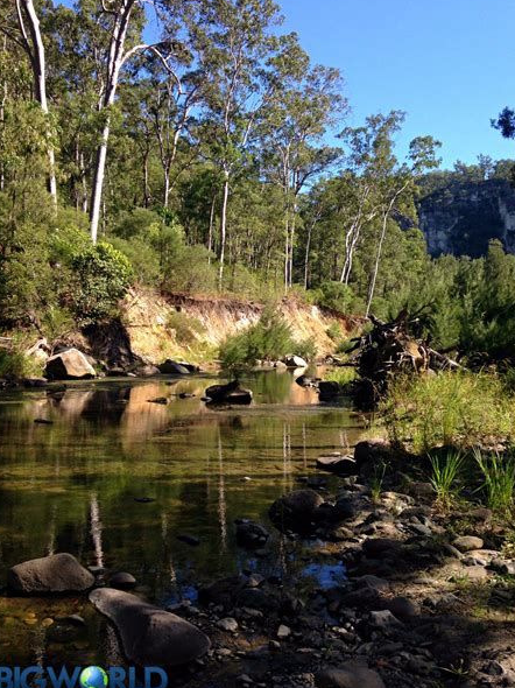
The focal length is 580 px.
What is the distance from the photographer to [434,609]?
375 cm

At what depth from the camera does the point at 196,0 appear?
105ft

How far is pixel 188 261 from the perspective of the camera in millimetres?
30844

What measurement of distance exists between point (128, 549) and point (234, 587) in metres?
1.24

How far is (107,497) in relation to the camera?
645 centimetres

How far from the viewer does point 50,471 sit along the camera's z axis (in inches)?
300

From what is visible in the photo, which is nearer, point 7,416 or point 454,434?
point 454,434

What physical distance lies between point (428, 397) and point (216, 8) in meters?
34.0

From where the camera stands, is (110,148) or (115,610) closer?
(115,610)

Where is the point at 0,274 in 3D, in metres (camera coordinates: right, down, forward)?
(-8.65, -2.33, 19.49)

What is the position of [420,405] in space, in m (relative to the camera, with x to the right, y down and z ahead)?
(2.42, 0.91, 8.56)

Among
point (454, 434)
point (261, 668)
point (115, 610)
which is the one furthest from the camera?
point (454, 434)

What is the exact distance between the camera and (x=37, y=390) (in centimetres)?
1677

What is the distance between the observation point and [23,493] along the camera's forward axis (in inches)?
257

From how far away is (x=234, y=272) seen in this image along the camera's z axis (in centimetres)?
3788

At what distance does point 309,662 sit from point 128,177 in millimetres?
48547

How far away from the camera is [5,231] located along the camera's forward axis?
1969 centimetres

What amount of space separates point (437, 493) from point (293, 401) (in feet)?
30.7

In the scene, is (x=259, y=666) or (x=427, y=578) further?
(x=427, y=578)

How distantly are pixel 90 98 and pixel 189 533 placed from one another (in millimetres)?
26520

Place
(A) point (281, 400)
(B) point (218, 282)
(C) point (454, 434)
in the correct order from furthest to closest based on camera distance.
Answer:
1. (B) point (218, 282)
2. (A) point (281, 400)
3. (C) point (454, 434)

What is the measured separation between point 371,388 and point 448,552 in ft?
29.0

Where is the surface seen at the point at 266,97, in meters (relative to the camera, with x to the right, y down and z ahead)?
(0.61, -17.11, 40.21)
